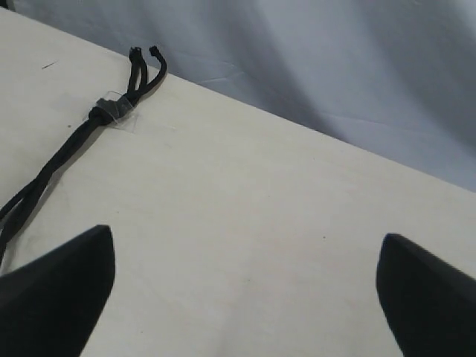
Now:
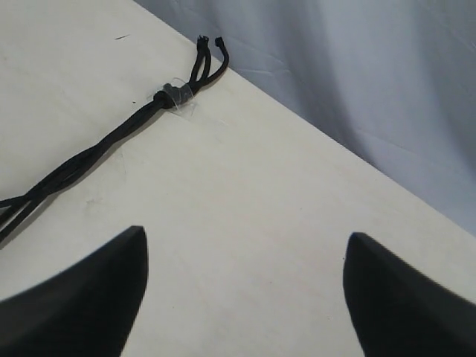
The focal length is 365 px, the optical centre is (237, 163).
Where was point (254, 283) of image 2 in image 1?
[231, 284]
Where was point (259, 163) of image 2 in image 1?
[217, 159]
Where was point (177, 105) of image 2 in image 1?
[116, 120]
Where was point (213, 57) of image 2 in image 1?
[150, 66]
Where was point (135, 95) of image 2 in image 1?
[70, 119]
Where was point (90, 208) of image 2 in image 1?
[32, 244]
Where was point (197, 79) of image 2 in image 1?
[135, 89]
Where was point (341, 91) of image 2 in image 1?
[297, 78]
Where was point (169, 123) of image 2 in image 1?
[111, 139]
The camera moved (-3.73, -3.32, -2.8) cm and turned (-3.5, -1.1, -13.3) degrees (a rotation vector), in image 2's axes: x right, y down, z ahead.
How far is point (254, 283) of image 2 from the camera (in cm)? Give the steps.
Same point in image 1: (231, 284)
Lens distortion: small
Corrected for the turn = (231, 284) rotated by (3.5, 1.1, 13.3) degrees = (213, 256)
Disparity in x = 213 - 254 = -41 px
Pixels from centre = 213 - 237 = -24 px
Depth = (focal length * move right - pixels from centre * move ahead) / disparity = (365 * (-3.73) - (-24) * (-2.8)) / (-41) = (-1361.45 - 67.2) / (-41) = -1428.65 / (-41) = 34.8 cm
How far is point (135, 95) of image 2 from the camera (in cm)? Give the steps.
Same point in image 1: (70, 119)
Lens distortion: small
Corrected for the turn = (70, 119) rotated by (3.5, 1.1, 13.3) degrees = (94, 60)
Disparity in x = 94 - 135 = -41 px
Pixels from centre = 94 - 237 = -143 px
Depth = (focal length * move right - pixels from centre * move ahead) / disparity = (365 * (-3.73) - (-143) * (-2.8)) / (-41) = (-1361.45 - 400.4) / (-41) = -1761.85 / (-41) = 43.0 cm
